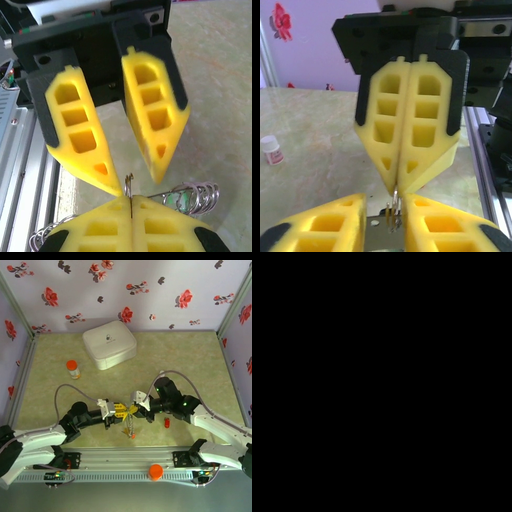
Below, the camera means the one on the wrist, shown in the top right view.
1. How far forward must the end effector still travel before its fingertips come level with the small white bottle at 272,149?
~9.0 inches
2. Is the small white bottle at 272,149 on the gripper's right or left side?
left
